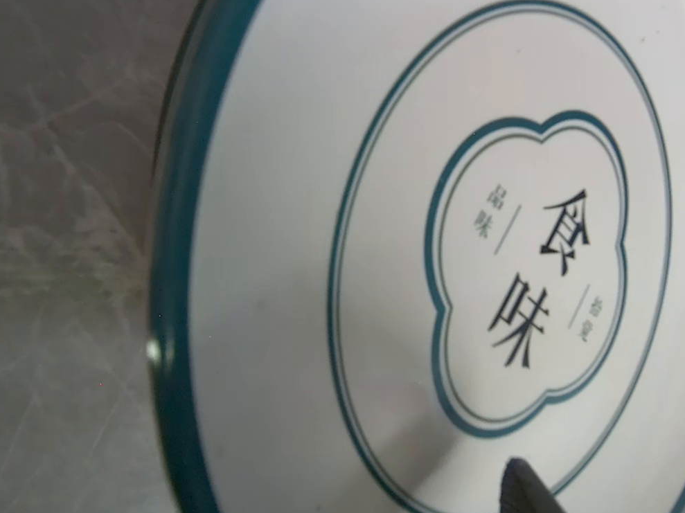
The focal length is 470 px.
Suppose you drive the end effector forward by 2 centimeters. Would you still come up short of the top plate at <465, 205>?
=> Yes.
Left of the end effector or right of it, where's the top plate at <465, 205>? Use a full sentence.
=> Relative to the end effector, the top plate at <465, 205> falls on the right.
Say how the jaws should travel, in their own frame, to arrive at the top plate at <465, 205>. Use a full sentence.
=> The TCP reaches the top plate at <465, 205> after a tool-frame translation of 1.7 centimeters to the right, 4.5 centimeters up and 3.1 centimeters forward.
